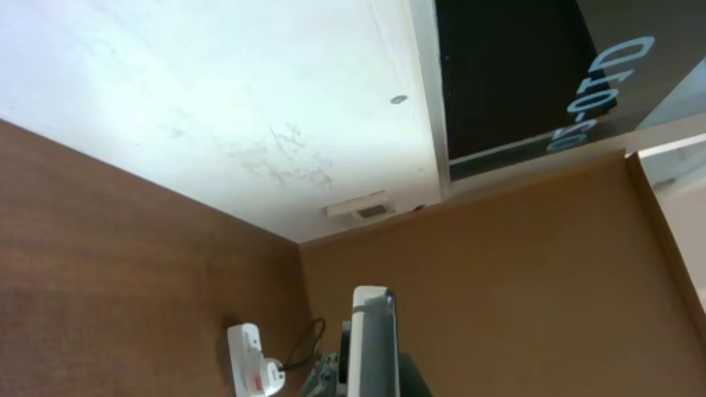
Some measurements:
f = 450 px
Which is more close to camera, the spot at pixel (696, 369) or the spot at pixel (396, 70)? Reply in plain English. The spot at pixel (396, 70) is closer to the camera.
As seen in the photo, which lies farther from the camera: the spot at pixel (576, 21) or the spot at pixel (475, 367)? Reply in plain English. the spot at pixel (475, 367)
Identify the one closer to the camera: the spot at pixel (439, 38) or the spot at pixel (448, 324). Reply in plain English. The spot at pixel (439, 38), it seems.
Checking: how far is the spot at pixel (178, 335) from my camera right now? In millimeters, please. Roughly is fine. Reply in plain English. 546 mm from the camera.
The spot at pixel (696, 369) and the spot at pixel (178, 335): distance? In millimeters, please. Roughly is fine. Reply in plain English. I'd say 920 mm.
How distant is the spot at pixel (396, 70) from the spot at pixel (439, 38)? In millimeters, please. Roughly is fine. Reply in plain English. It's about 120 mm.
